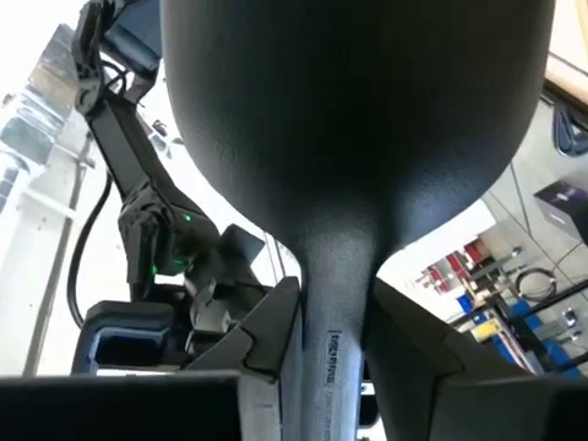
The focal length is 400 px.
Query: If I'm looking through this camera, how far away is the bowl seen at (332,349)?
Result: 8.6 cm
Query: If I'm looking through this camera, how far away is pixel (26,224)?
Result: 264.2 cm
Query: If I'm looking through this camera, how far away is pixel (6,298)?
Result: 232.8 cm
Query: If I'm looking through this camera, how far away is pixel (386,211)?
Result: 7.3 cm
